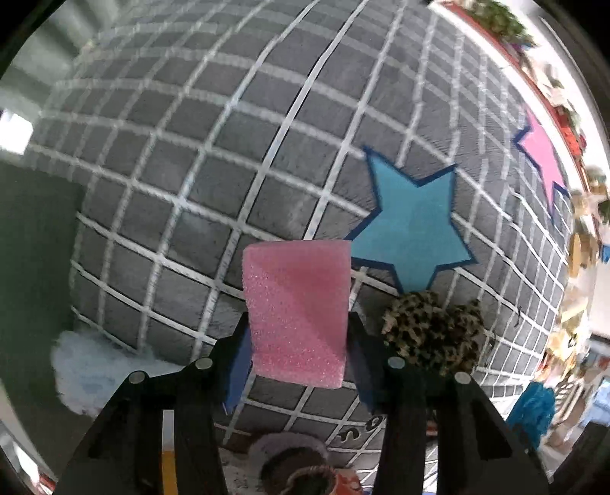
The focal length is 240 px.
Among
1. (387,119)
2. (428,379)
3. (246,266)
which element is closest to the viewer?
(428,379)

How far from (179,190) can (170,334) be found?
0.08 meters

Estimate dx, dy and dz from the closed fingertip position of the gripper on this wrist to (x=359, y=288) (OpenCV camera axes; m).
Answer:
(0.035, -0.018, 0.000)

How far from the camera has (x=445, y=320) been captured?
135 millimetres

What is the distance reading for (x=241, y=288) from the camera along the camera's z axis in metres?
0.12

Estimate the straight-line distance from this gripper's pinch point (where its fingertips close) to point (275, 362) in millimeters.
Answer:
34

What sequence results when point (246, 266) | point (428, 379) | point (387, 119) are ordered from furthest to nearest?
point (387, 119) → point (246, 266) → point (428, 379)

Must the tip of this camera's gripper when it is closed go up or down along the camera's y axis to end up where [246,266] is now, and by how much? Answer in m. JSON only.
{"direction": "up", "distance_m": 0.032}

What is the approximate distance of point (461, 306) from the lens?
13.8 centimetres

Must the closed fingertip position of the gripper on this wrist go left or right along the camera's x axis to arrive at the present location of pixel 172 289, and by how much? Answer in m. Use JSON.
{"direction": "left", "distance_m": 0.068}

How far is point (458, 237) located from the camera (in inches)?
5.20

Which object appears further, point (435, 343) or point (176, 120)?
point (435, 343)

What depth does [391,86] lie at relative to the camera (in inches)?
4.62

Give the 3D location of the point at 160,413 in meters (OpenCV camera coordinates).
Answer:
(-0.049, 0.054, 0.058)

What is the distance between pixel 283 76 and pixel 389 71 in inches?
3.03

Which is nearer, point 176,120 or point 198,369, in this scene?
point 198,369

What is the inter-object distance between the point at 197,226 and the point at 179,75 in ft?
0.34

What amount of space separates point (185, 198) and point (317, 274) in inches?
3.09

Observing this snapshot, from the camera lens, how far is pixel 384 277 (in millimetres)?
133

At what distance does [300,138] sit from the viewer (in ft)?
0.38

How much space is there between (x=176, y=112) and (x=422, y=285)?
0.612 feet

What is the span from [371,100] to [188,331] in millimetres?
176

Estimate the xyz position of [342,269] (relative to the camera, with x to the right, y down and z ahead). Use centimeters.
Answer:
(1.8, 0.4, 9.4)

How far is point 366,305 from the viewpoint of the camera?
133 mm

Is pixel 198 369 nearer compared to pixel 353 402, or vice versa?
pixel 198 369

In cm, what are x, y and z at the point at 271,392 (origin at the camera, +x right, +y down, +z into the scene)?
(-1.7, 8.1, 12.6)

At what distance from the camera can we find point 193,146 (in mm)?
107
